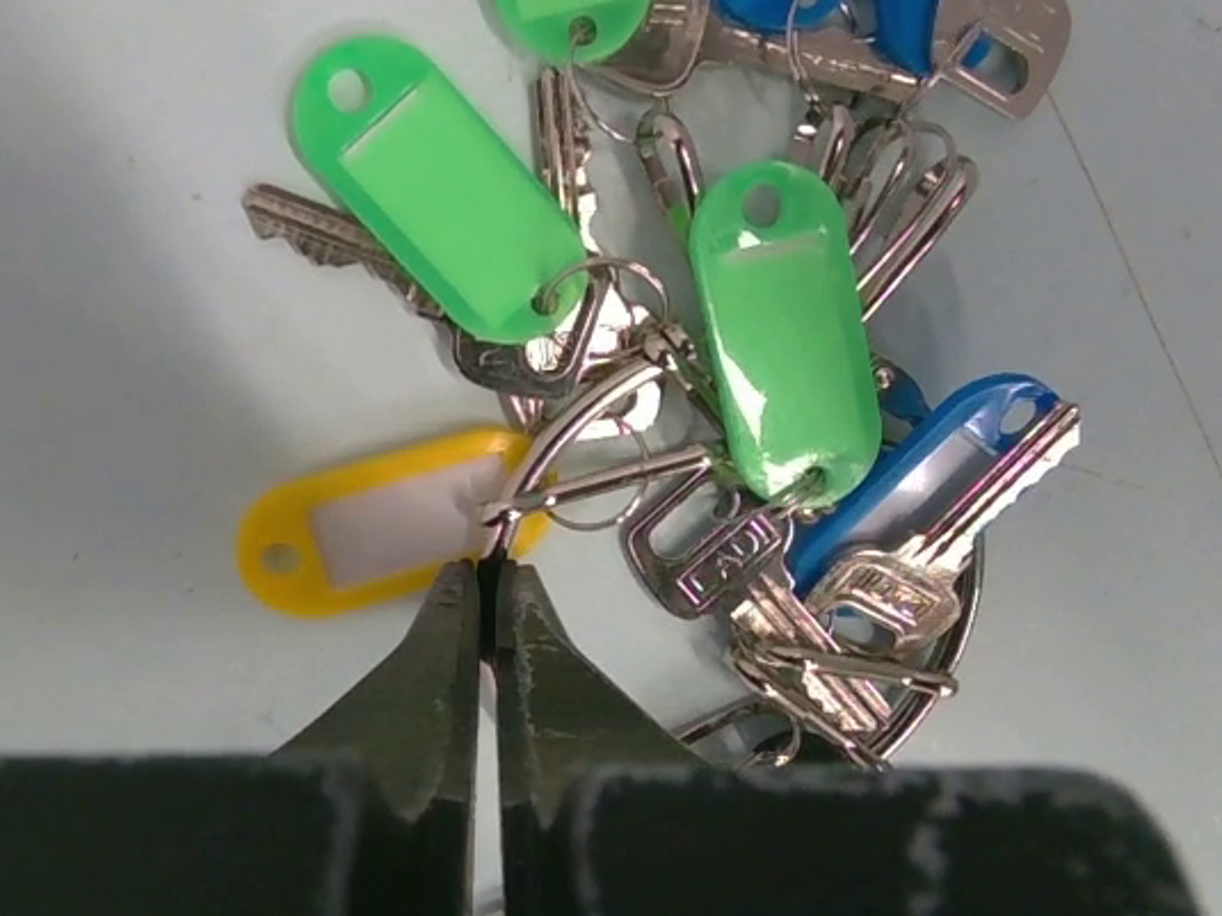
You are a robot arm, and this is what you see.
If the arm must stay on the far side of the green key at (x=789, y=350) from the yellow tag at (x=350, y=533), which side of the green key at (x=789, y=350) should it be on, right or left?
=> right
Between the blue key at (x=955, y=442) and the yellow tag at (x=350, y=533), which has the larger pixel column number, counting from the image's left edge: the blue key at (x=955, y=442) or the yellow tag at (x=350, y=533)?
=> the blue key
If paint floods the photo upward from the bottom, does the yellow tag at (x=350, y=533) stay clear of it longer than the green key at (x=789, y=350)?
=> no
If a hook dragged the blue key at (x=955, y=442) horizontally until it reached the nearer side edge of the picture, would it move left or right?
=> right
